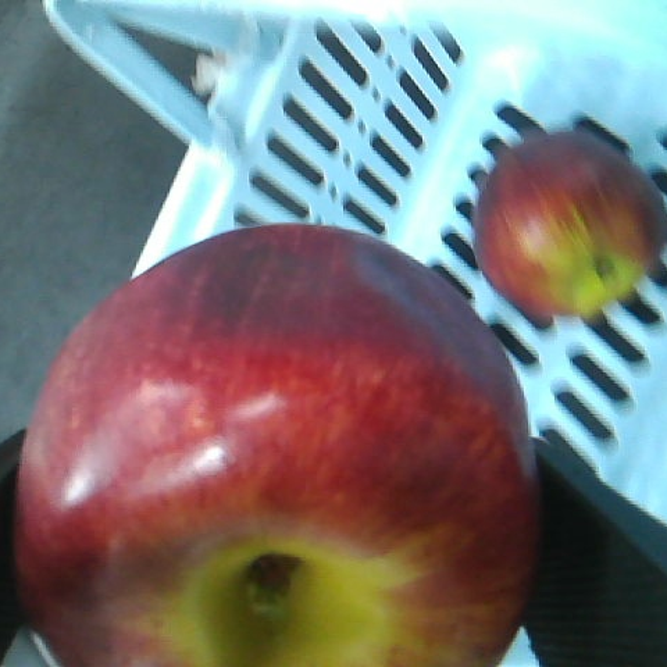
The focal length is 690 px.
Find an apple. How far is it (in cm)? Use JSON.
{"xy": [278, 473], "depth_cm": 8.0}
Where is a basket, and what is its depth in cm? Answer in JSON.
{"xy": [356, 114], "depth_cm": 29.7}
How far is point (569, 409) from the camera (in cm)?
29.5
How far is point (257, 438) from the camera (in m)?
0.080
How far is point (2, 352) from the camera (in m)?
0.559
